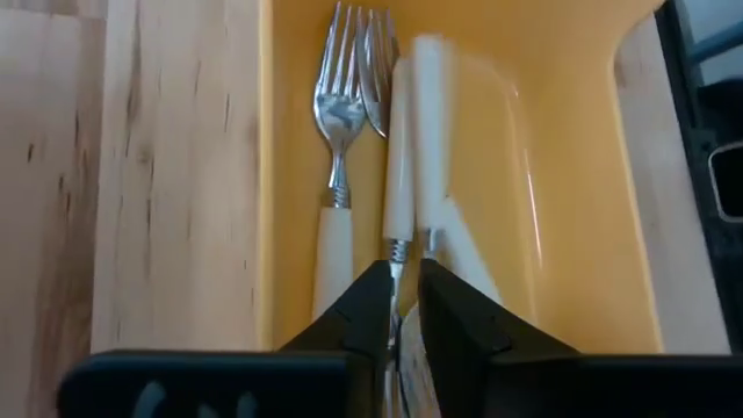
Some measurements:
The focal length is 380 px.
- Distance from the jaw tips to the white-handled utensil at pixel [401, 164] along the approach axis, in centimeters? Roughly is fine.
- Roughly 6 cm ahead of the tips.
